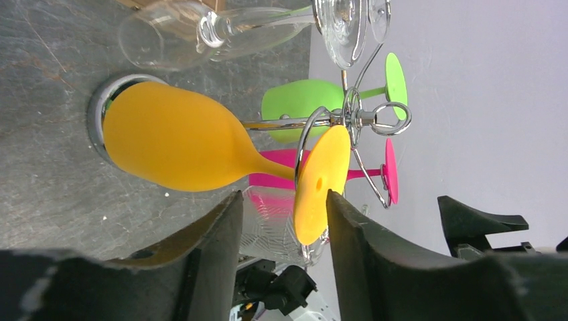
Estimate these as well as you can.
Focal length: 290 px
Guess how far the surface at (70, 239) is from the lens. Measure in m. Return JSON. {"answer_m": 0.352}
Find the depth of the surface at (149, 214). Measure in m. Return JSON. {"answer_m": 0.442}
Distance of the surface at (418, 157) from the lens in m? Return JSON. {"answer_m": 0.761}
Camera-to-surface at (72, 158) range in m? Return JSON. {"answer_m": 0.350}
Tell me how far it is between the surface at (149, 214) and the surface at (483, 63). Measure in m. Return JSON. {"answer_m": 0.786}
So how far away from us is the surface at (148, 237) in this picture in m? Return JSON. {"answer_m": 0.441}
